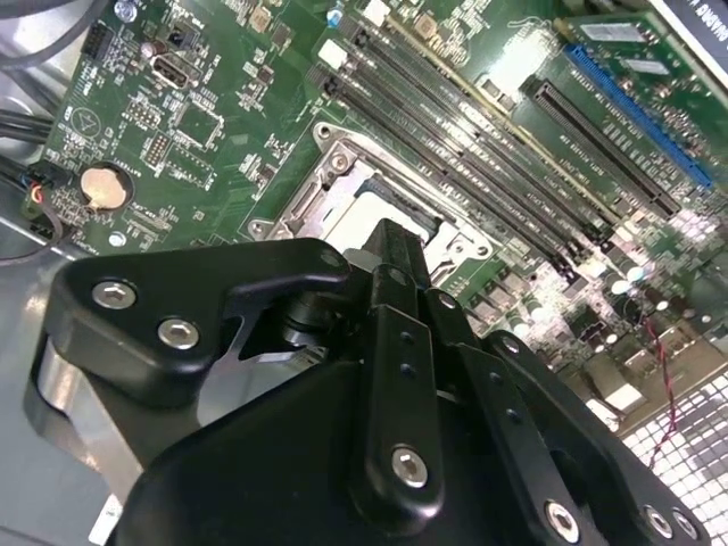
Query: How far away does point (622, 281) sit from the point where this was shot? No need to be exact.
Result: It's 22 centimetres away.
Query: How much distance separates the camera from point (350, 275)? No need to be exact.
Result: It's about 12 centimetres away.
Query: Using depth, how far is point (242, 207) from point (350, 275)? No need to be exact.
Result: Close to 11 centimetres.
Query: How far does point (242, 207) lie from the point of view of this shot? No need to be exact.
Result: 22 centimetres from the camera.
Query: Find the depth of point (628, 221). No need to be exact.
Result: About 22 centimetres.
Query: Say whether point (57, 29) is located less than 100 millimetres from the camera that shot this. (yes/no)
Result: no
